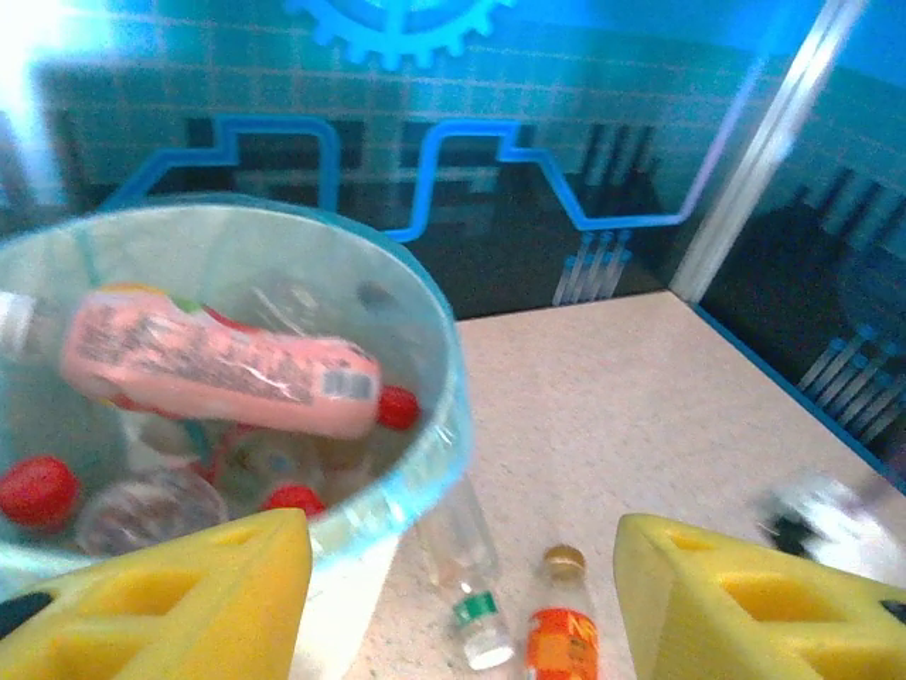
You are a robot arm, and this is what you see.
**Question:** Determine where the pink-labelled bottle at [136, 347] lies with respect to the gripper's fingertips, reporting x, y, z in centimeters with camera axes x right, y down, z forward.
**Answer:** -16.7, -3.0, 19.3

